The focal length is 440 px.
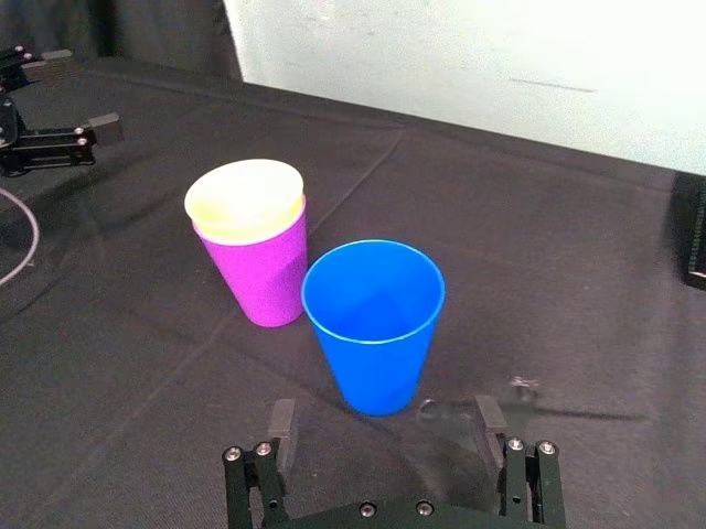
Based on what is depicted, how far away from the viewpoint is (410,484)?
8.35 inches

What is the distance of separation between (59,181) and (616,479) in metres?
0.52

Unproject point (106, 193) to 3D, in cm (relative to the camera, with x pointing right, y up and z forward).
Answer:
(-24.1, 7.5, 41.5)

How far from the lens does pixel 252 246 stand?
22.4 cm

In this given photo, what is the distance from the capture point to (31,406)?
255 millimetres

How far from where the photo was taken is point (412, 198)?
380mm

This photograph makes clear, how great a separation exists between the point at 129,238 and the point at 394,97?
58.6 cm

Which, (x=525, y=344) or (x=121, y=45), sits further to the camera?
(x=121, y=45)

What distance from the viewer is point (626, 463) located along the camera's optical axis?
21.3cm

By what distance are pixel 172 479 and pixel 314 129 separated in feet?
1.23

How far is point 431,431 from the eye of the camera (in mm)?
230

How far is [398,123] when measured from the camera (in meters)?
0.48

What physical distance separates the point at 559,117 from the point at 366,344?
2.077 feet

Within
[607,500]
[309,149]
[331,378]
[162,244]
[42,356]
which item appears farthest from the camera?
[309,149]

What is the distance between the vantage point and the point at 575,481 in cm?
20.9

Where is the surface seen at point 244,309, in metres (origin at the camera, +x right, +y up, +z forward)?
(-0.073, -0.024, 0.280)

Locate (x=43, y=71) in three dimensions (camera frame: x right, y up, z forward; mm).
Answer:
(-227, 145, 311)

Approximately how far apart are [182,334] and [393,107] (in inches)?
25.81

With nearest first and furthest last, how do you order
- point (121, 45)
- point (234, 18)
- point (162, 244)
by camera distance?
point (162, 244)
point (121, 45)
point (234, 18)

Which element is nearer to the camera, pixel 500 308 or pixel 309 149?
pixel 500 308

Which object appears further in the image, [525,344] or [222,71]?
[222,71]

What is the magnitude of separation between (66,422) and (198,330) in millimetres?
88

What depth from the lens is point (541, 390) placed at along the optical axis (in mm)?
243
